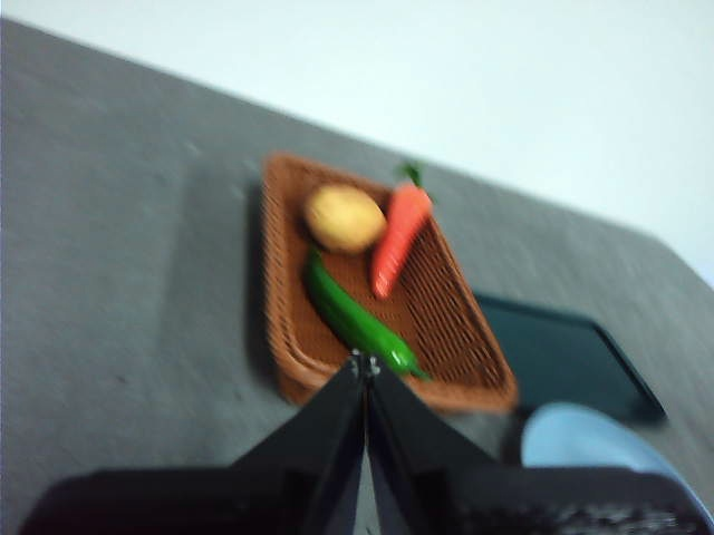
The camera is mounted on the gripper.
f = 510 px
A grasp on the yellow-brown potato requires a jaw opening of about 79 mm.
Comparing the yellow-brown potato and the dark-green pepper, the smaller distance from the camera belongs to the dark-green pepper.
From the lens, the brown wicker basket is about 431 mm away.
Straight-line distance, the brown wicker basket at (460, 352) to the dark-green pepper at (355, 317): 97 mm.
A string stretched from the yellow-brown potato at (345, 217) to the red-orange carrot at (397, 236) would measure 63 mm.
